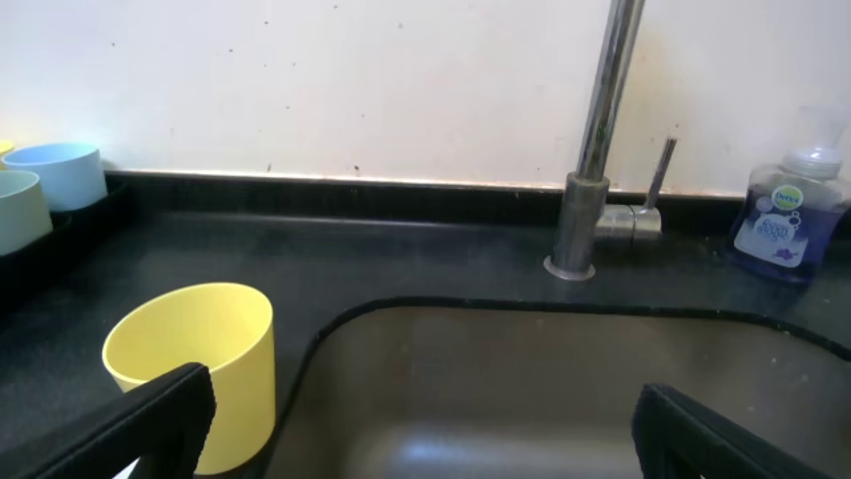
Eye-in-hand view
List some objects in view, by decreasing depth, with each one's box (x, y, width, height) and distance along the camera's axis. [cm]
1. light blue cup: [3, 142, 105, 70], 41.8 cm
2. black tray: [0, 180, 134, 134], 40.7 cm
3. purple soap bottle: [726, 106, 125, 177], 39.8 cm
4. metal faucet: [544, 0, 133, 281], 37.7 cm
5. metal sink: [269, 307, 582, 172], 33.3 cm
6. yellow cup: [102, 283, 173, 192], 26.0 cm

